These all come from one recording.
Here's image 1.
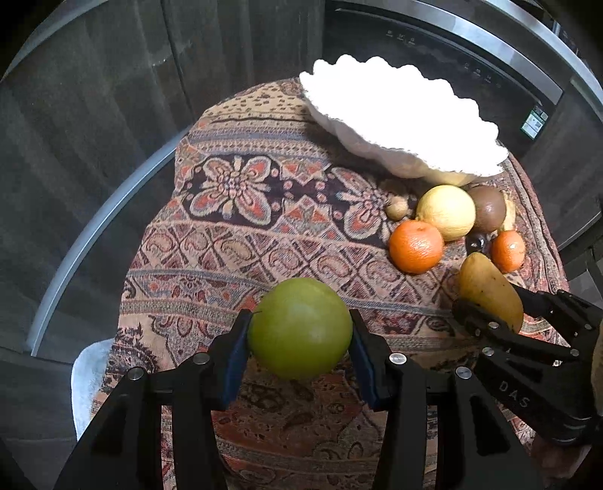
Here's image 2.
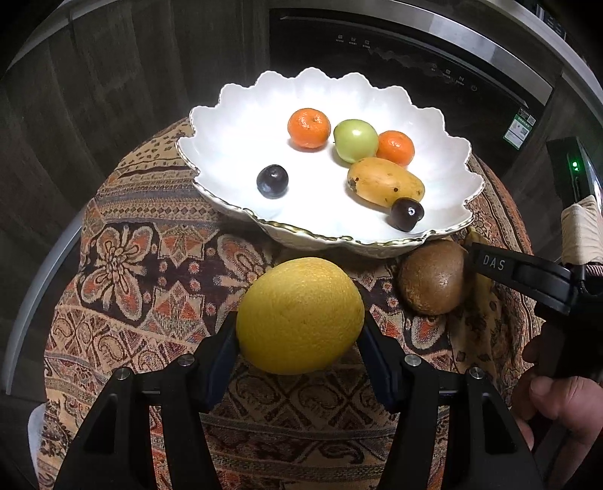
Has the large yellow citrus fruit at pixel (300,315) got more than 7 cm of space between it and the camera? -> Yes
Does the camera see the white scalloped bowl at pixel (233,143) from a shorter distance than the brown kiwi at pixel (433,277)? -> No
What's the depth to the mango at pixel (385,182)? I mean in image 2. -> That's 17.7 cm.
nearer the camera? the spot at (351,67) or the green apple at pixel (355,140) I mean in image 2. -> Going with the green apple at pixel (355,140).
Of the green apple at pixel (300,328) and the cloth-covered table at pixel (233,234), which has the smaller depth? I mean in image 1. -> The green apple, I think.
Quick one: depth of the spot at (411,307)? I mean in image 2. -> I'd say 15.0 cm.
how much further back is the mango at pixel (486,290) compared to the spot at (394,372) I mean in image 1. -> Depth difference is 5.4 cm.
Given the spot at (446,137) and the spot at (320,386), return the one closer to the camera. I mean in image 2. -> It looks like the spot at (320,386) is nearer.
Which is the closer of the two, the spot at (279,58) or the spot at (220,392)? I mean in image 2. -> The spot at (220,392) is the nearer one.
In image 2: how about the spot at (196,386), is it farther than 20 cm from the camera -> No
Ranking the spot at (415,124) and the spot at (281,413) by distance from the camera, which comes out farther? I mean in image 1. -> The more distant is the spot at (415,124).
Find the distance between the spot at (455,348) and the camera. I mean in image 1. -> Looks like 14.7 cm.
